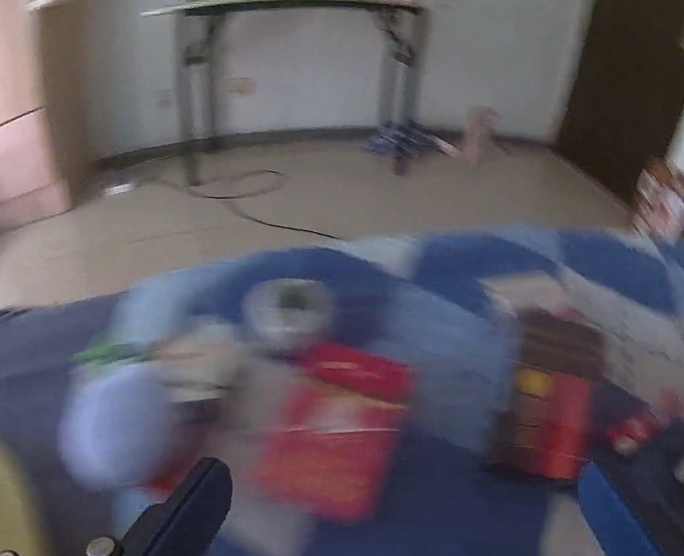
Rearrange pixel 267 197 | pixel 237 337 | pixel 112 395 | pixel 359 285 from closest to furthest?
pixel 112 395 → pixel 237 337 → pixel 359 285 → pixel 267 197

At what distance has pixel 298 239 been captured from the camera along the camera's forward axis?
119.7 cm

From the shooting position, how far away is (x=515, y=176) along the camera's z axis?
167.0cm

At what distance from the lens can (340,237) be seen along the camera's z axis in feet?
3.972

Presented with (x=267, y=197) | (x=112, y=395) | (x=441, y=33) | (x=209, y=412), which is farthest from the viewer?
(x=441, y=33)

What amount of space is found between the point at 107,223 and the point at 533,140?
2.062 m

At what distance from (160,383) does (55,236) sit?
1450 mm

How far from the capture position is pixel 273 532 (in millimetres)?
155

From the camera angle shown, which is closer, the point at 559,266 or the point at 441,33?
the point at 559,266

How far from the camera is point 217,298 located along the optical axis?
25.6 cm

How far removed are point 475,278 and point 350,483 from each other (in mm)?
175

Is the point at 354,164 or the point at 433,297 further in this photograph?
the point at 354,164

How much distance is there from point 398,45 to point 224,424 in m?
1.624

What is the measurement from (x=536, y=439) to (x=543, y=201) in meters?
1.596

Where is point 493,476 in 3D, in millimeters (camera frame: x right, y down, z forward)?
(72, 95, 171)

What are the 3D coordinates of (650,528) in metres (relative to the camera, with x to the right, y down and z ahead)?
(0.062, 0.049, 0.054)

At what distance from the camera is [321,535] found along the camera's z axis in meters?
0.154

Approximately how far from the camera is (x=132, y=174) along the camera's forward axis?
1552 mm

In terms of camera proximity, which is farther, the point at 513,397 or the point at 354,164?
the point at 354,164

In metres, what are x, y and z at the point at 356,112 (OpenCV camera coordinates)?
(0.044, -0.765, 1.784)

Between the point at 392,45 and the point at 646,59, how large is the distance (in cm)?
111.3

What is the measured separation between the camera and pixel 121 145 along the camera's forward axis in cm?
160.5

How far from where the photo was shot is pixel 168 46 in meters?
1.408
